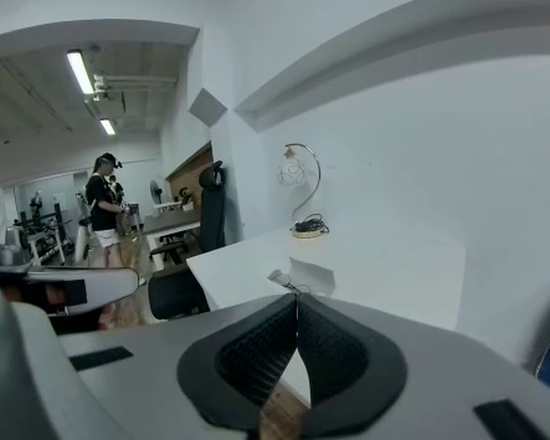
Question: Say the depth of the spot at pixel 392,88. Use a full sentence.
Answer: The spot at pixel 392,88 appears at a camera distance of 46.7 cm.

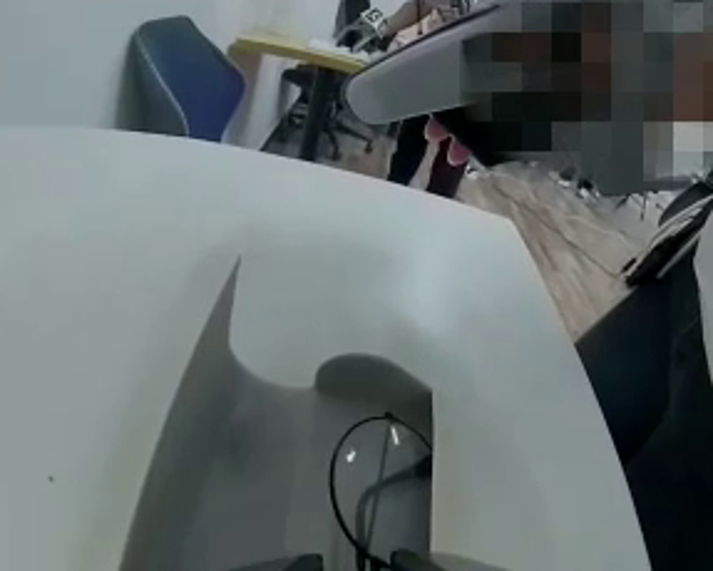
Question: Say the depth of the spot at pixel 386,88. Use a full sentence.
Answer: The spot at pixel 386,88 appears at a camera distance of 17.3 cm.

